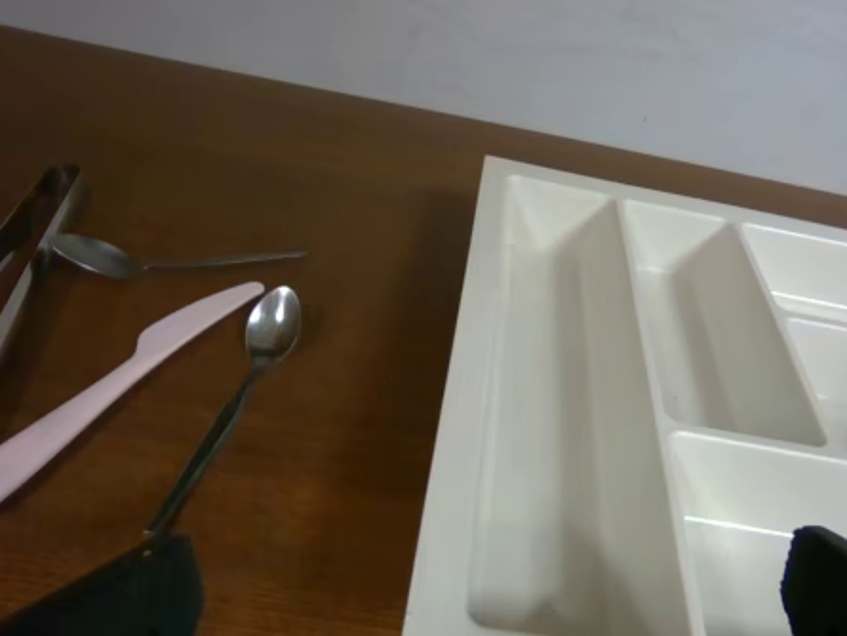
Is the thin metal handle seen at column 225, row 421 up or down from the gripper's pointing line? It's down.
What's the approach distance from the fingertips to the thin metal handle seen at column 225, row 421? 16.3 cm in the pointing direction.
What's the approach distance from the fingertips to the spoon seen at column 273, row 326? 20.9 cm in the pointing direction.
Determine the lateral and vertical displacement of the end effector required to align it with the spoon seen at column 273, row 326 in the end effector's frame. Shift 11.1 cm left and 5.5 cm down.
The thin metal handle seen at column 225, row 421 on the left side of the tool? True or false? True
